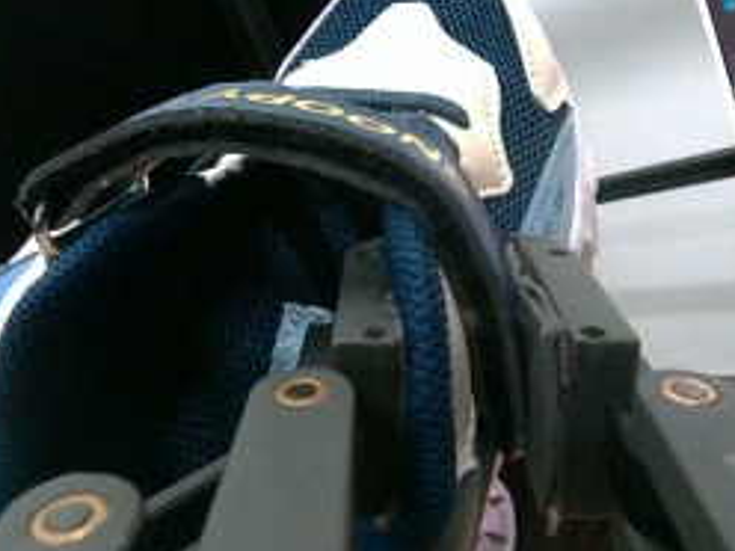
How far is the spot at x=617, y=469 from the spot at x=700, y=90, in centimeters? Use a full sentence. Taking depth into account, the spot at x=617, y=469 and the spot at x=700, y=90 are 161.3 cm apart.
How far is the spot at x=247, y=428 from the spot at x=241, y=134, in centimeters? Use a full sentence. Taking depth into account, the spot at x=247, y=428 and the spot at x=241, y=134 are 4.0 cm apart.
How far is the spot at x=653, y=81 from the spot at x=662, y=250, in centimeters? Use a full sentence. Taking depth into account, the spot at x=653, y=81 and the spot at x=662, y=250 are 43.8 cm apart.
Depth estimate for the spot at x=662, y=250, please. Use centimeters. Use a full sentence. The spot at x=662, y=250 sits 164.5 cm from the camera.
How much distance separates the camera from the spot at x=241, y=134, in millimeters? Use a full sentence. In this image, the depth of the spot at x=241, y=134 is roughly 85 mm.
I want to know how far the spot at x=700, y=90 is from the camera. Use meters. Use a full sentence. In camera coordinates, the spot at x=700, y=90 has a depth of 1.431 m.
